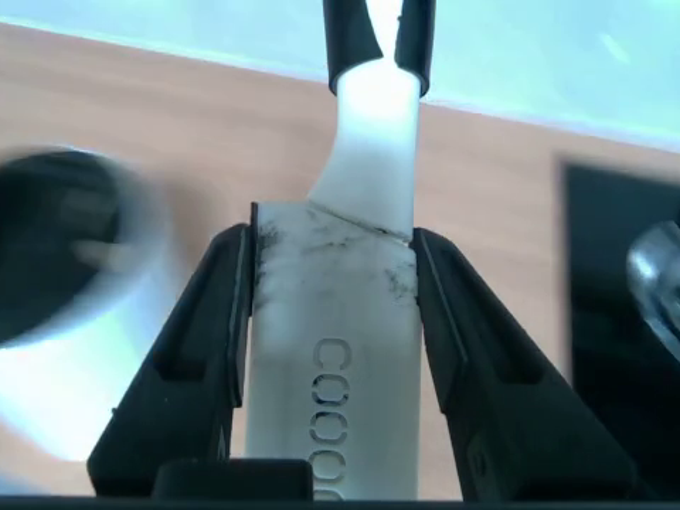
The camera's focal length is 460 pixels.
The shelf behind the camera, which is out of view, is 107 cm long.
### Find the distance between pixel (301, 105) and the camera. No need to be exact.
65 cm

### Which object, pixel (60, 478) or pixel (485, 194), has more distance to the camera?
Pixel (485, 194)

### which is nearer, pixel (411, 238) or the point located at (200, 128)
Pixel (411, 238)

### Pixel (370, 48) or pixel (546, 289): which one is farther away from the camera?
Pixel (546, 289)

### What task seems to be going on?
A gripper is holding a pale, flat object with a black-tipped end above a table.

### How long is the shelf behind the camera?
The shelf behind the camera is 107 cm long.

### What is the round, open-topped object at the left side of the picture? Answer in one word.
Cup

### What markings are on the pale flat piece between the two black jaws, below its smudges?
A column of rounded, letter-like outlines

